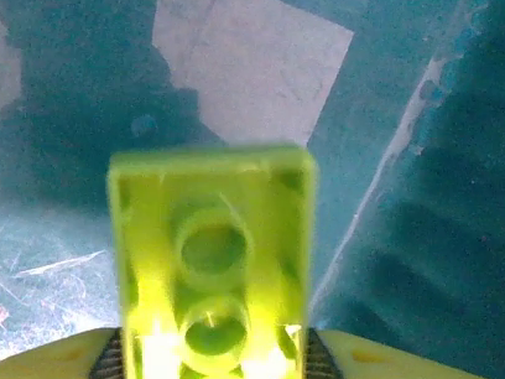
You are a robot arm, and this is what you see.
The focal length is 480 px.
I'm teleoperating. How do I nudge the gripper in its own frame to get to the lime green brick at column 211, row 253 (cm)? Round it. Just the number. Count right and up and forward as positive. Answer: (0, 2, 0)
